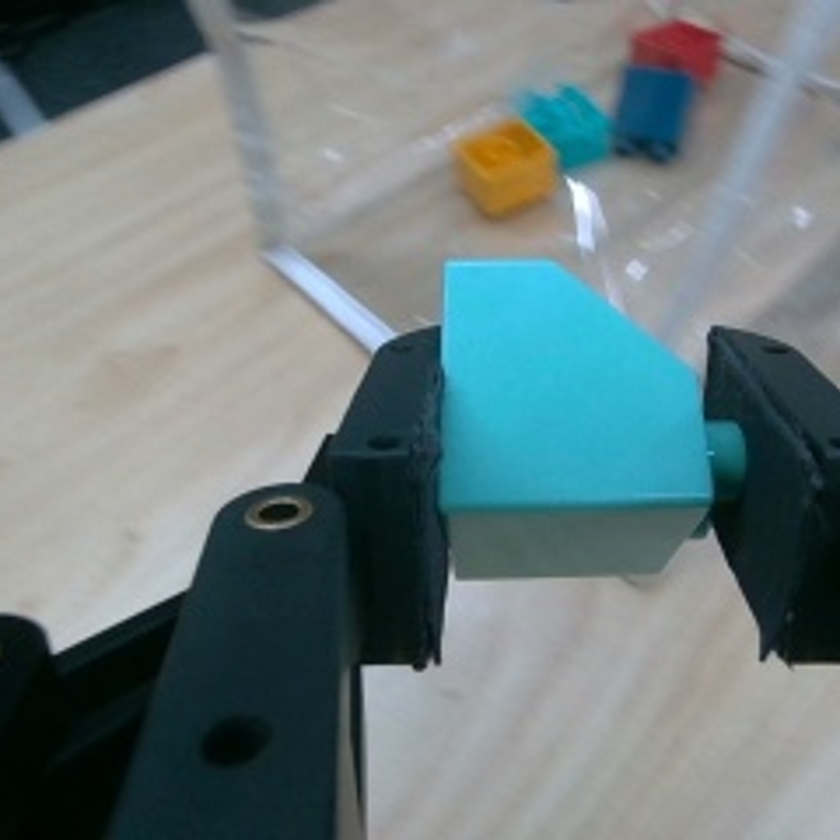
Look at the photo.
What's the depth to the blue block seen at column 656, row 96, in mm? It's roughly 322 millimeters from the lens.
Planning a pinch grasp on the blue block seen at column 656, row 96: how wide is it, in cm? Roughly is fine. 3 centimeters or so.
